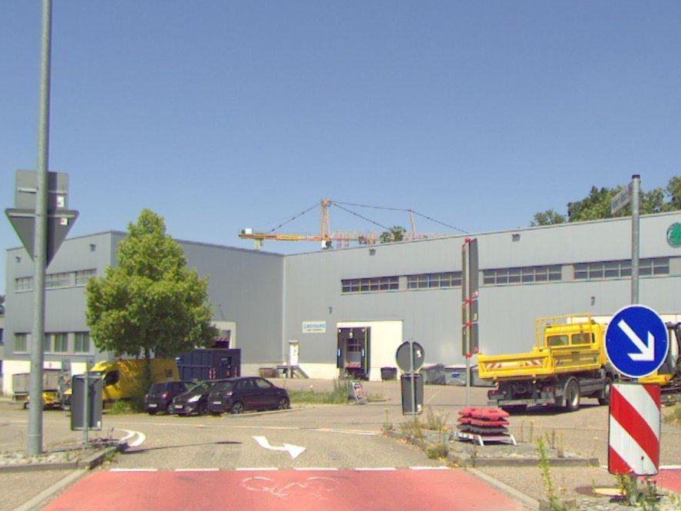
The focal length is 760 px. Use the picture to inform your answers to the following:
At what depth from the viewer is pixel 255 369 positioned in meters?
69.4

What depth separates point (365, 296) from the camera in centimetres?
6550

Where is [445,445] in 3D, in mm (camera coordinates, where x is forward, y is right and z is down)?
(9888, 1412, 2433)

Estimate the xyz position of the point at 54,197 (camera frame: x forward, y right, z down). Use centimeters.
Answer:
(930, -340, -65)

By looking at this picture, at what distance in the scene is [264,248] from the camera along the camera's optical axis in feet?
234

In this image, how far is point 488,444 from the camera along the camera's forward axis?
9.51m

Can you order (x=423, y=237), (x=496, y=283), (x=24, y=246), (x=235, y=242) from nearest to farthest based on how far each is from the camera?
(x=24, y=246) → (x=496, y=283) → (x=423, y=237) → (x=235, y=242)

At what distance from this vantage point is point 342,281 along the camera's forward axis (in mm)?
78966

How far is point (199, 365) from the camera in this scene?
171ft

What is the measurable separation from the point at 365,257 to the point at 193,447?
2195 inches

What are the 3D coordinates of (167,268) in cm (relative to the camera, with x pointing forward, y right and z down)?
(3579, -802, 62)

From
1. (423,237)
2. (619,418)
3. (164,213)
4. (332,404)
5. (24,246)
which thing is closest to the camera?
(619,418)

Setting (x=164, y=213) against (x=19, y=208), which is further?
(x=164, y=213)

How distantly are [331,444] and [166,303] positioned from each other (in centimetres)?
2685

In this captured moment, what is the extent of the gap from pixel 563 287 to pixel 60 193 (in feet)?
156

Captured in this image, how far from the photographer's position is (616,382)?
6234mm

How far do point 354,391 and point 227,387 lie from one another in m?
6.66

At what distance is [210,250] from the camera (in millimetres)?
66827

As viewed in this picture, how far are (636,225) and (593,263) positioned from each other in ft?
12.2

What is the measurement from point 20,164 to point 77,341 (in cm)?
5688

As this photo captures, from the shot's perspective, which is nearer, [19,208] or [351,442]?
[19,208]

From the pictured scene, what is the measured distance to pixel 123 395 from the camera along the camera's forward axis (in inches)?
1419

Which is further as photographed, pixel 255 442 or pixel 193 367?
pixel 193 367
